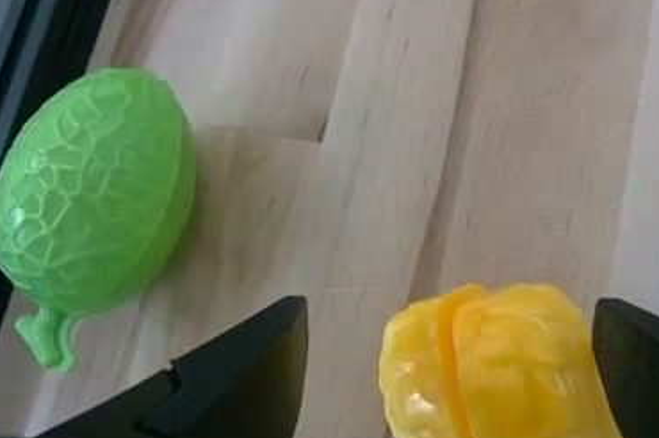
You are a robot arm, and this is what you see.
<question>With the gripper at the image centre, which of its sides is less likely to bump the yellow fruit at column 496, row 408, right or left?</question>
<answer>left</answer>
<question>A point further along the ray from the green bumpy fruit at column 93, row 198 past the yellow fruit at column 496, row 408 lies on which side of the yellow fruit at column 496, row 408, right or left?</question>
<answer>right</answer>
